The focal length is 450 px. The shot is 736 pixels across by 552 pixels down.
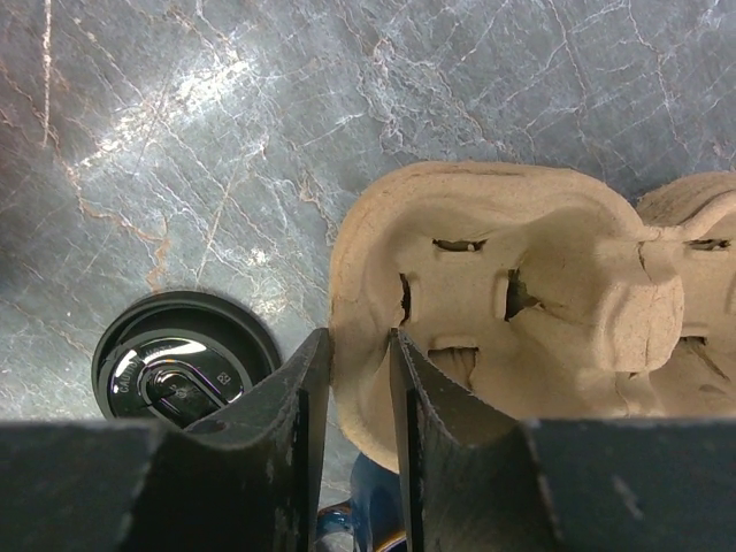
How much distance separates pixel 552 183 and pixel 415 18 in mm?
101

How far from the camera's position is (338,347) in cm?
13.9

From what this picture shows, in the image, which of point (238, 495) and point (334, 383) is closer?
point (238, 495)

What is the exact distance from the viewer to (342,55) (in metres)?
0.187

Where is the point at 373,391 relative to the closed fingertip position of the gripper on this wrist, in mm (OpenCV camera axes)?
(4, 18, 2)

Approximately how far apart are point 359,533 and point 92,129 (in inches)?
7.94

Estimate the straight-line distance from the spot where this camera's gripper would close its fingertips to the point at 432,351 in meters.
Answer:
0.050

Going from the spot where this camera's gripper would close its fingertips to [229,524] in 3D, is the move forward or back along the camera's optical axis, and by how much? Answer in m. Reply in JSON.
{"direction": "back", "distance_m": 0.097}

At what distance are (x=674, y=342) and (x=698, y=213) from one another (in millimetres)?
46

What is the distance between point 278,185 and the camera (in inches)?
7.88

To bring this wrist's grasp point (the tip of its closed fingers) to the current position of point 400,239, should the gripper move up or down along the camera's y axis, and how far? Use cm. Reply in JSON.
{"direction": "up", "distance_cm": 3.4}

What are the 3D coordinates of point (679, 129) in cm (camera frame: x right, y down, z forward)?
(14.4, -6.8, 20.5)

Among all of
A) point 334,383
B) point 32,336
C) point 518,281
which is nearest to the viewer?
point 334,383

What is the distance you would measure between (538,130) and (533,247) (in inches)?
2.41

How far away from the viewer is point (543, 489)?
33 mm

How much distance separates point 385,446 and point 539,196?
0.093m

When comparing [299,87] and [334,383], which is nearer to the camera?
[334,383]

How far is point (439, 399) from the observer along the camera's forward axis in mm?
89

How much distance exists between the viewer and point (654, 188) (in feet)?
0.693

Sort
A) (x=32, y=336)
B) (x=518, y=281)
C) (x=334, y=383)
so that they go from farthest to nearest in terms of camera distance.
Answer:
1. (x=32, y=336)
2. (x=518, y=281)
3. (x=334, y=383)

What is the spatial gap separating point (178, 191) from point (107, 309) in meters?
0.068

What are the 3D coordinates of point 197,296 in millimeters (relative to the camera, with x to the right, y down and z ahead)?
(-79, 9, 209)

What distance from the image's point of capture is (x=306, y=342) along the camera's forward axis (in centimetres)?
13.4

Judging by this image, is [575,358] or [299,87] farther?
[299,87]

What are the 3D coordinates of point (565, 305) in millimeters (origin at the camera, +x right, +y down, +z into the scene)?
(73, 10, 165)

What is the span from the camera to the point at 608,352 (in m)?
0.154

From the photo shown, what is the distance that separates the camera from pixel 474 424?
0.074 m
